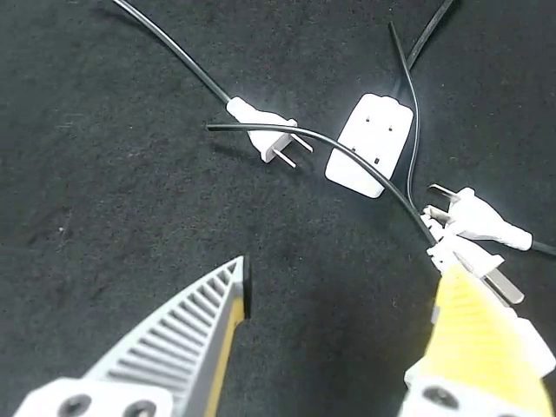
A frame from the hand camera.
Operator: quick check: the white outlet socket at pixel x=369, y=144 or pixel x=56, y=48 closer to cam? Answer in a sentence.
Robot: Between pixel x=56, y=48 and the white outlet socket at pixel x=369, y=144, the nearer to the camera turns out to be the white outlet socket at pixel x=369, y=144.
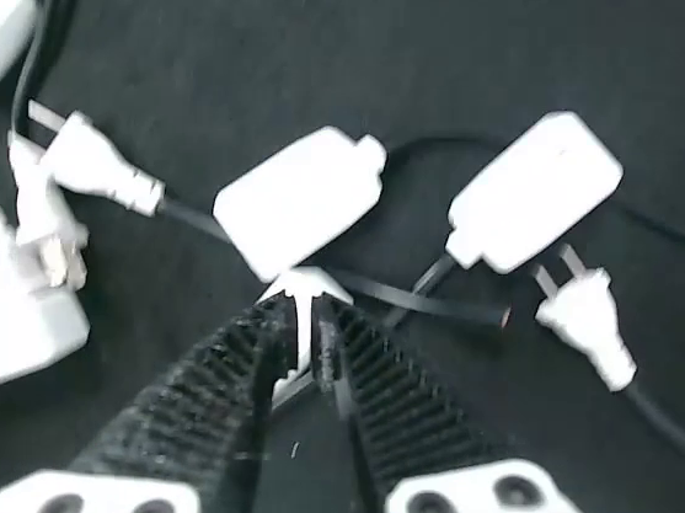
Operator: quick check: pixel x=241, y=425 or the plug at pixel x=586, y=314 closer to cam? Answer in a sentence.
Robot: Between the plug at pixel x=586, y=314 and pixel x=241, y=425, the nearer to the camera turns out to be pixel x=241, y=425.
